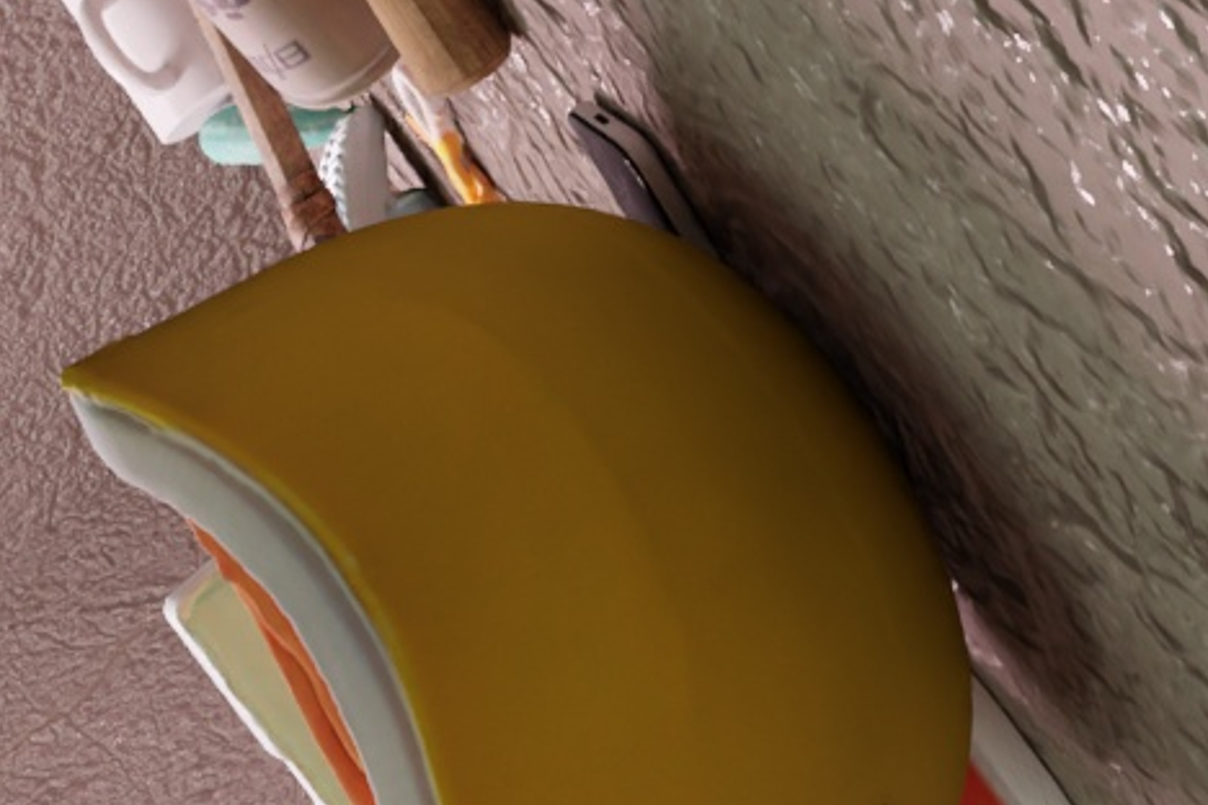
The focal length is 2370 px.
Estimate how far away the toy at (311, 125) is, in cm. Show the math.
Opposite edges: (195, 135), (335, 139)
Actual size ≈ 7.0 cm
Size in pixels = √((335 − 195)² + (139 − 135)²) = 140 px
Depth = focal length × actual size ÷ size in pixels = 2370 × 7.0 ÷ 140 = 118.5 cm
